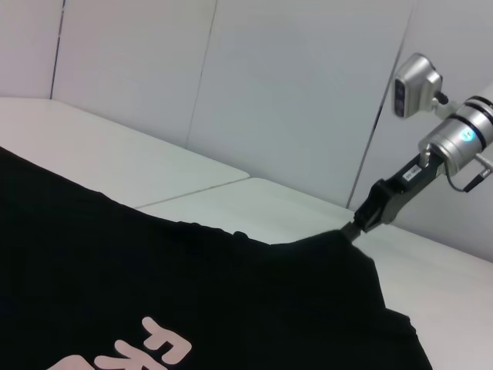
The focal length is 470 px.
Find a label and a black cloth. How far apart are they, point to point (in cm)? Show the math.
Label: at (414, 169), depth ≈ 58.5 cm
Black cloth: at (91, 266), depth ≈ 44.1 cm
Offset across the image ≈ 36.7 cm
Depth offset = 58.5 − 44.1 = 14.4 cm
Total distance = √(offset across the image² + depth offset²) = √(36.7² + 14.4²) = 39.4 cm
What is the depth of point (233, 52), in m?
0.94
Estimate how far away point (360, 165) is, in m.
0.87
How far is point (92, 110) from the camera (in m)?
1.09
